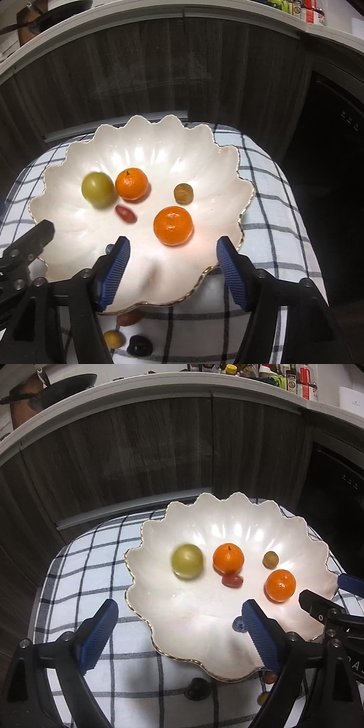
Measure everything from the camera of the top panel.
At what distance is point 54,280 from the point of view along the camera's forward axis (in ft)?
0.379

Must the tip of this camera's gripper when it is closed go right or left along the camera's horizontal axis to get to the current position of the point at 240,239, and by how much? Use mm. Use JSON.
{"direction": "right", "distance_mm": 54}

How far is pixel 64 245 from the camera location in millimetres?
178

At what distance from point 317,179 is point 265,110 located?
0.292m

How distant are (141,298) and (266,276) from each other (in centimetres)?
10.8

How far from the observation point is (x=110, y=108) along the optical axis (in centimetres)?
49.9

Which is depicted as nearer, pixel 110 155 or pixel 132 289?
pixel 132 289

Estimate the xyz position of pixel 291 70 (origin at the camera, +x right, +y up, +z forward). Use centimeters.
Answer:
(36.1, 37.1, 39.2)

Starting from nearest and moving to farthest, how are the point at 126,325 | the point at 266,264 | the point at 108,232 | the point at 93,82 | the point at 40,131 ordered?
the point at 126,325 < the point at 266,264 < the point at 108,232 < the point at 93,82 < the point at 40,131

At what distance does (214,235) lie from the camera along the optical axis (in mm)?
183

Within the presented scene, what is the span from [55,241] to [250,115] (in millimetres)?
629

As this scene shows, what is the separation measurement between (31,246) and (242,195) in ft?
0.639

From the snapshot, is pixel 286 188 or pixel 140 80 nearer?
pixel 286 188

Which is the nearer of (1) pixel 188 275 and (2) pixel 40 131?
(1) pixel 188 275

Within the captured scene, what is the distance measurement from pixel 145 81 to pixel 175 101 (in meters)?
0.116

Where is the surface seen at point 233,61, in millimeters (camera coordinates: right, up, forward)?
(154, 353, 396)

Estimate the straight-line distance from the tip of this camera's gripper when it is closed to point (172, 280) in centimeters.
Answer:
6.1

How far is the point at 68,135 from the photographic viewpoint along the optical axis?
539mm

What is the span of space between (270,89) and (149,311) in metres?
0.636

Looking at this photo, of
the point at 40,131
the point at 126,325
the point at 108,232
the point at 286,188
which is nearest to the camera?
the point at 126,325

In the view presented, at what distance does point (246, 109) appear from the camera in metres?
0.523

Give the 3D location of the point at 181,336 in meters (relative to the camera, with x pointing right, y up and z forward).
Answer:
(0.001, -0.161, 0.127)

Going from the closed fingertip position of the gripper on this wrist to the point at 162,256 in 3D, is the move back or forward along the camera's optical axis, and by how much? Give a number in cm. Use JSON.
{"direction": "forward", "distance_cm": 6.1}

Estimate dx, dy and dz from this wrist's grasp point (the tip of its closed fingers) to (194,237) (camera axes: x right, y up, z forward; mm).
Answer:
(20, -21, 72)

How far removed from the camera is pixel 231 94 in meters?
0.483

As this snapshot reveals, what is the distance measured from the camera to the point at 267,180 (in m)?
0.263

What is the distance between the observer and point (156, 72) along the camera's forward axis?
42.5 centimetres
